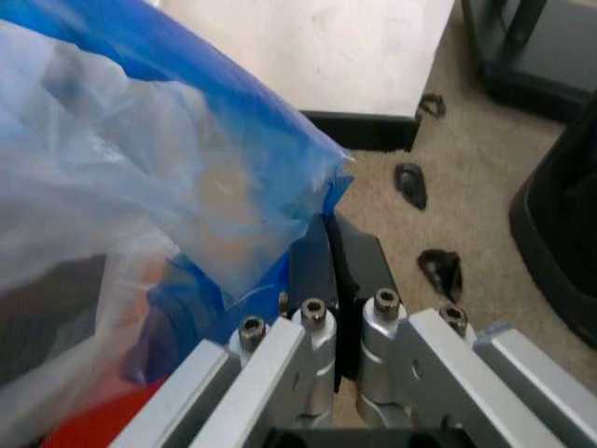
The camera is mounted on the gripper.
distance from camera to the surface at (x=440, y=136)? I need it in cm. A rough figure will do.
The depth is 56 cm.
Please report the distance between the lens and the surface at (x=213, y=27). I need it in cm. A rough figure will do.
It's roughly 38 cm from the lens.
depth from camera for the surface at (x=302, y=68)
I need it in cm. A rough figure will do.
It's about 42 cm away.
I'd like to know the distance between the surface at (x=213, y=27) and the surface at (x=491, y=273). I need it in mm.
438 mm or so.
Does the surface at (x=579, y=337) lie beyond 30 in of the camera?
No
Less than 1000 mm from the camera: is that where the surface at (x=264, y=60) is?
Yes
